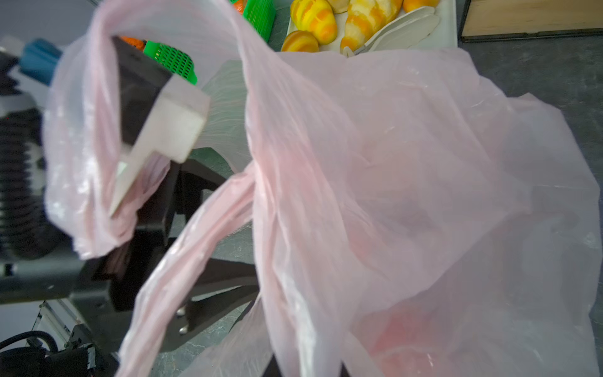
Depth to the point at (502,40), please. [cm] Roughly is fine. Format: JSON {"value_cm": 25}
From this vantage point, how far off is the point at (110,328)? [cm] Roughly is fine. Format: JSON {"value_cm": 10}
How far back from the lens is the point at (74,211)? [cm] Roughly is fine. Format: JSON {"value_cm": 7}
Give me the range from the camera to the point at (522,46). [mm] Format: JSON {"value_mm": 244}
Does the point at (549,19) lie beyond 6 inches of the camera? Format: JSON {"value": true}
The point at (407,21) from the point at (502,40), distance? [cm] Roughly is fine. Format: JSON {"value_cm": 11}
